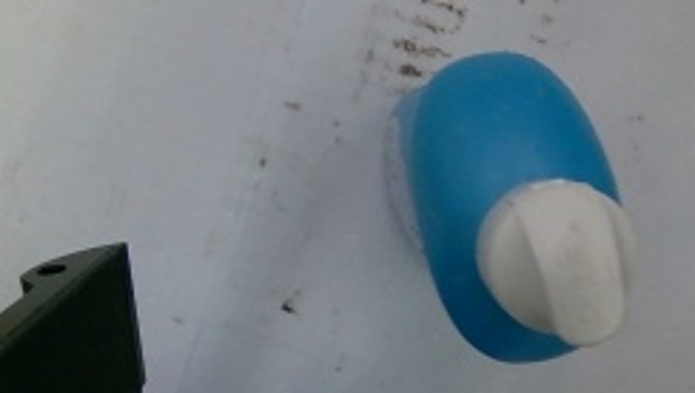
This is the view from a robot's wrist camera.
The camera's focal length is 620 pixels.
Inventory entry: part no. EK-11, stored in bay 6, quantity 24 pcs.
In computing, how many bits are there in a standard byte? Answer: A standard byte has eight bits.
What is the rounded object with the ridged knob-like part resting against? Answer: It is against a pale surface with dark marks on it.
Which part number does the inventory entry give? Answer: The entry gives part number EK-11.
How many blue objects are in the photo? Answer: Just one.
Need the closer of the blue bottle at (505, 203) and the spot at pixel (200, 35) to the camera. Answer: the blue bottle at (505, 203)
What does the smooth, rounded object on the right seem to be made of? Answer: It seems to be made of plastic.
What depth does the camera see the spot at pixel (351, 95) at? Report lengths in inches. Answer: 12.4in
